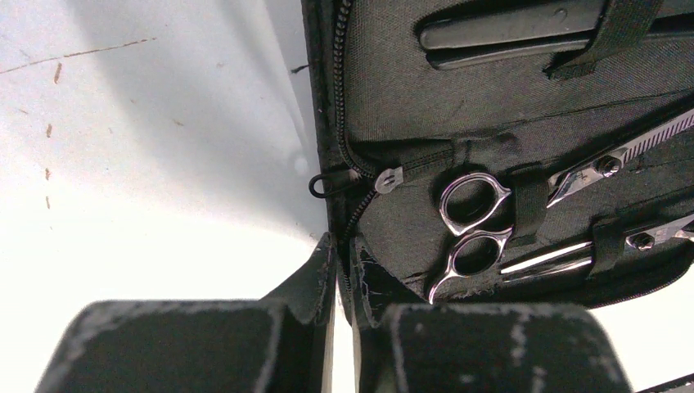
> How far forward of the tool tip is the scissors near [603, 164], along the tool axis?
1.1 in.
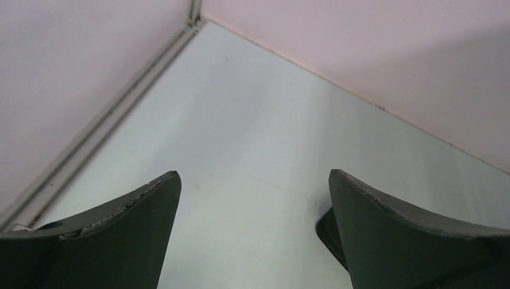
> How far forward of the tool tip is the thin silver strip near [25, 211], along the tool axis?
3.5 in.
